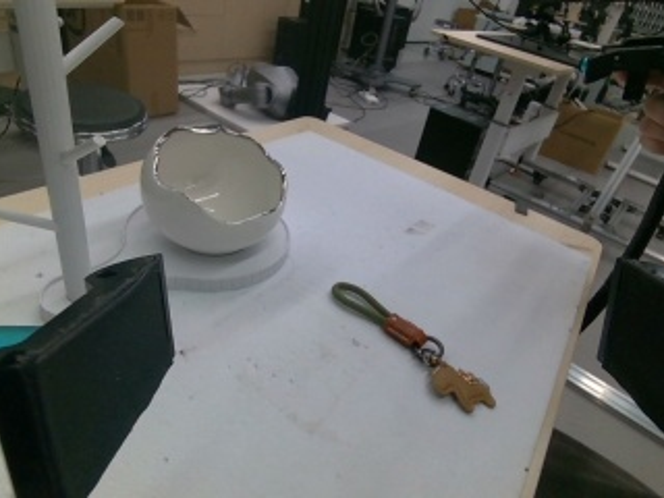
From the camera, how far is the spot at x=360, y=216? 59 centimeters.
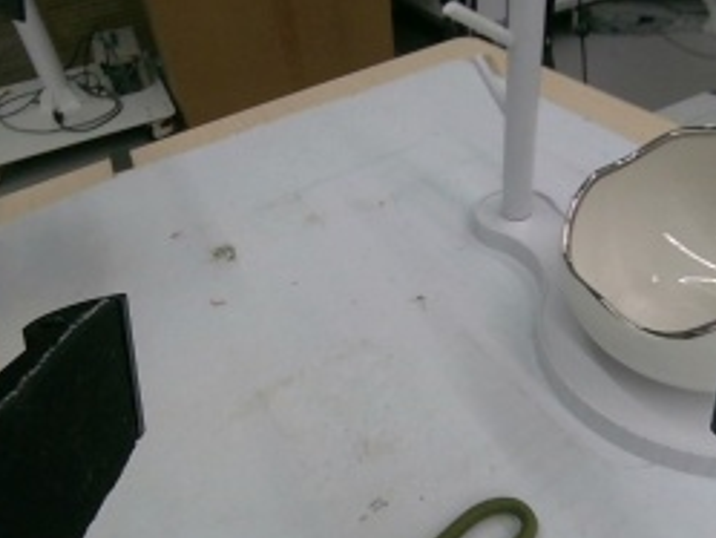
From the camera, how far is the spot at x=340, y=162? 55 centimeters.
